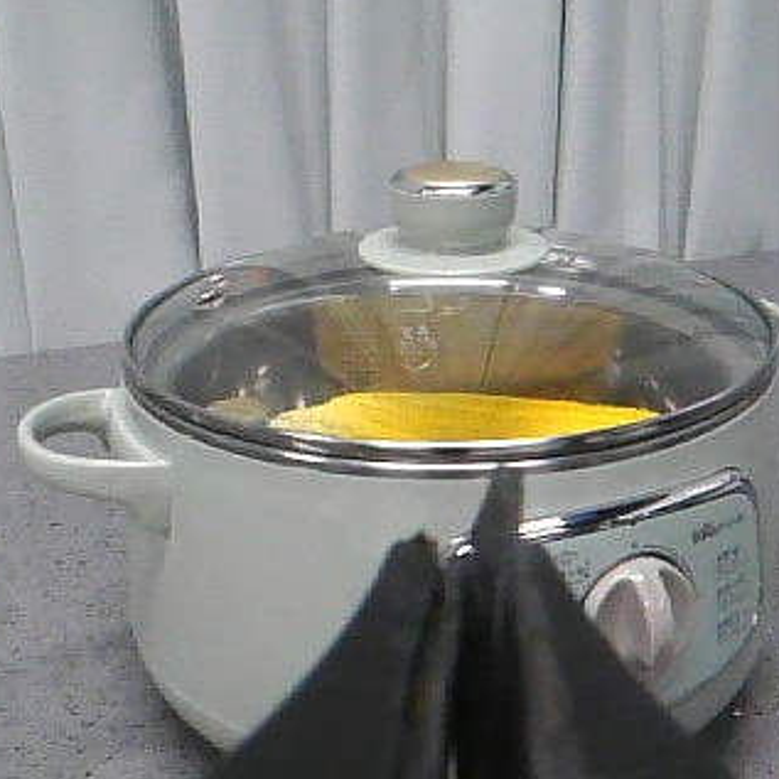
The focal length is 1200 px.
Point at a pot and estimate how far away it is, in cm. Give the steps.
Position in the image: (296, 468)
Opposite edges: (34, 467), (768, 436)
Apparent size = √((768 − 34)² + (467 − 436)²) = 735 px
Physical size ≈ 23.7 cm
Distance from the camera = focal length × physical size ÷ apparent size = 1200 × 23.7 ÷ 735 = 38.7 cm
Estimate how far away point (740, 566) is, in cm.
39.4
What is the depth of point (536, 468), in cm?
34.9
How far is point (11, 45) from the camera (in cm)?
76.4
